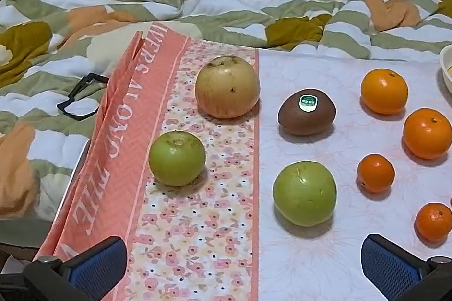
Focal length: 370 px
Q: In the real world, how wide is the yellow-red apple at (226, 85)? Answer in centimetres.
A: I'd say 7.2 cm.
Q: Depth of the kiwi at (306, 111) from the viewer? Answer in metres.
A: About 0.377 m.
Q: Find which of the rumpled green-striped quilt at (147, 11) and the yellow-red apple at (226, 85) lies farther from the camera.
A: My answer is the rumpled green-striped quilt.
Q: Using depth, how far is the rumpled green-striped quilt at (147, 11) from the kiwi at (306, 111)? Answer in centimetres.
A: About 78.0 cm, straight-line.
